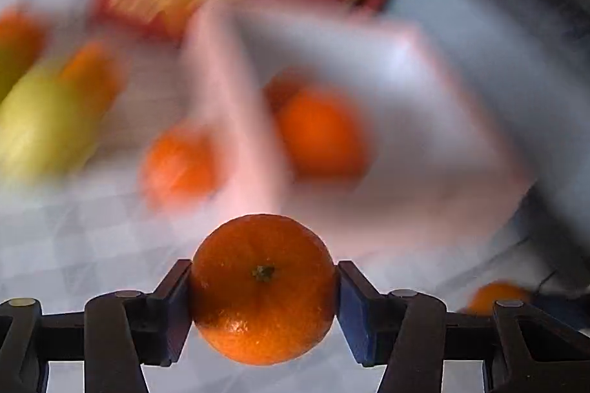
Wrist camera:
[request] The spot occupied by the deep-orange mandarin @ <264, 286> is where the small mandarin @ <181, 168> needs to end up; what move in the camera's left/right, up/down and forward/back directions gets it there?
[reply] Right: 45 mm, down: 28 mm and back: 142 mm.
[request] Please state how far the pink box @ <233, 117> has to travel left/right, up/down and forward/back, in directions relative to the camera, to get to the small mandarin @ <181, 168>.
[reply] Left: 28 mm, down: 30 mm and back: 17 mm.
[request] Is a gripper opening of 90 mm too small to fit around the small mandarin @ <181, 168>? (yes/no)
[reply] No.
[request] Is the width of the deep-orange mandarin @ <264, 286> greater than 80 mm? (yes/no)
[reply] No.
